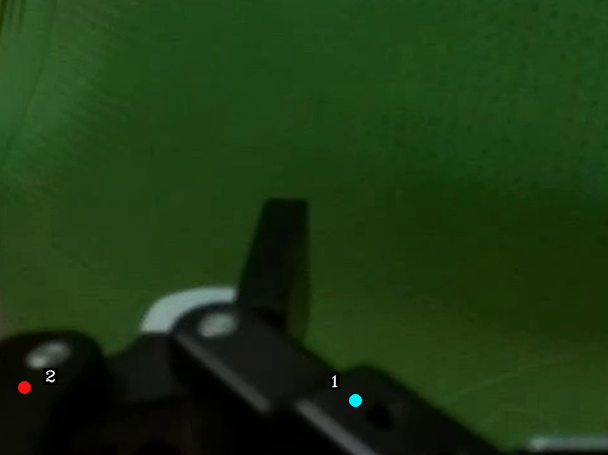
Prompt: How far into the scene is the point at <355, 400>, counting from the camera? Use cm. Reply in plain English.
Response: 9.6 cm.

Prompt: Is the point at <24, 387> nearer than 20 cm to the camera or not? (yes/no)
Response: yes

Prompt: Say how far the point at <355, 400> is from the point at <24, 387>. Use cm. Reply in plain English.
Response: Roughly 3.7 cm in a straight line.

